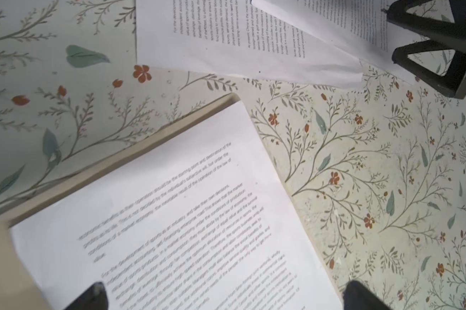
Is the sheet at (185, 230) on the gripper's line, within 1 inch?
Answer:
no
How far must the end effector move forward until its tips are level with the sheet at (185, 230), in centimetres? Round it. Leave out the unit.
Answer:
10
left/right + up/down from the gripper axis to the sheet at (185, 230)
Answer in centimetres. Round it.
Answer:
3 to the left, 6 down
